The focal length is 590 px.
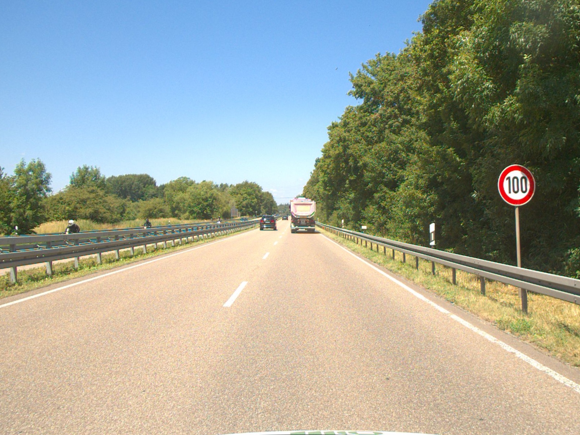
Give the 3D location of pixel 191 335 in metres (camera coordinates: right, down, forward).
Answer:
(-1.28, 1.45, 7.64)

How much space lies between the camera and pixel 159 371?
591 cm

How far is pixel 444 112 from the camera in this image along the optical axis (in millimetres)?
17779

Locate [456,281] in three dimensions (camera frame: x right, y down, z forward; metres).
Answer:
(3.80, 1.38, 13.23)

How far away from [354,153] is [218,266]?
1147 inches

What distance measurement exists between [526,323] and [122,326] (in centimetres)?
553

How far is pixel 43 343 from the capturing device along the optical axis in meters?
7.12

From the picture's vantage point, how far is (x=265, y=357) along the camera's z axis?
6.47 m

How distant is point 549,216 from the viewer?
43.1 feet

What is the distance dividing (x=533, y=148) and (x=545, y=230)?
2.22 m

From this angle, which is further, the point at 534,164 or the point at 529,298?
the point at 534,164

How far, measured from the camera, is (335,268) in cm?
1808

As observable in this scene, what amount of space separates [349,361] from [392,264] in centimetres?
1244

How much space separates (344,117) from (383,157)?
48.8ft

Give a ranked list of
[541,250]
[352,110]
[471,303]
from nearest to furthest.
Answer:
[471,303]
[541,250]
[352,110]

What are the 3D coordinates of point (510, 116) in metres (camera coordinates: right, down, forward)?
(4.30, -1.88, 11.30)

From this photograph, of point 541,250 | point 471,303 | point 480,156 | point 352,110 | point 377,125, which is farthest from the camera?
point 352,110

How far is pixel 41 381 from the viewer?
5.40m

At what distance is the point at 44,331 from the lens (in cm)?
774

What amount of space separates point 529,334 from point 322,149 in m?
69.1

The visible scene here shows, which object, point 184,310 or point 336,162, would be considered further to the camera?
point 336,162

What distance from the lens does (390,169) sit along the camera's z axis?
1461 inches

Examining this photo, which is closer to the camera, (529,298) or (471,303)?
(529,298)
